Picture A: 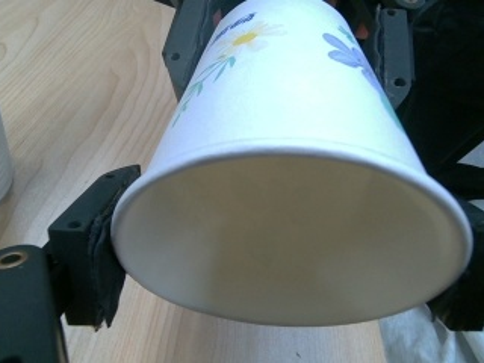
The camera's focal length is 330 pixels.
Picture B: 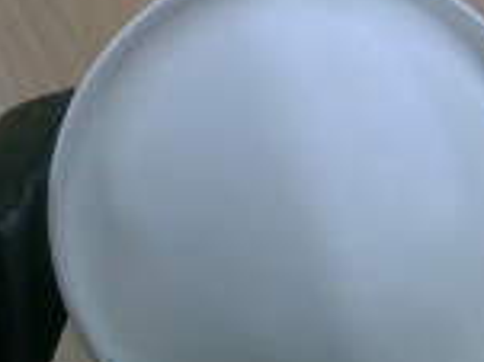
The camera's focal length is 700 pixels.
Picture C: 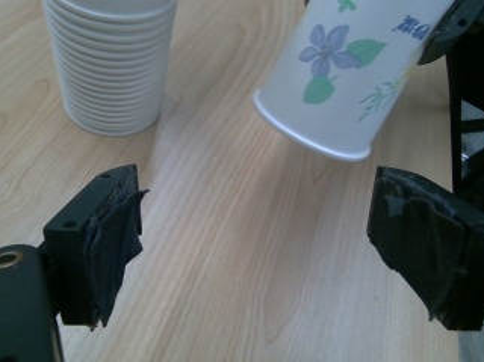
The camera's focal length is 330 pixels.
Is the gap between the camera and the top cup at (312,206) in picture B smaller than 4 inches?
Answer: Yes
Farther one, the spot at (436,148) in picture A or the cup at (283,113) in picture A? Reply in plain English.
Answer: The spot at (436,148) in picture A lies farther out.
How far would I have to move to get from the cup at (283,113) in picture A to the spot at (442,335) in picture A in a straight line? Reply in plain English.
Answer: Approximately 10.1 inches.
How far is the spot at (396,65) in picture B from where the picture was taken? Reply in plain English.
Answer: 3.1 inches from the camera.
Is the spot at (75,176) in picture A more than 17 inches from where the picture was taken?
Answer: No
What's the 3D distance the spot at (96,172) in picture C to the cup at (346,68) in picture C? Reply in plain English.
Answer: Best guess: 6.5 inches.
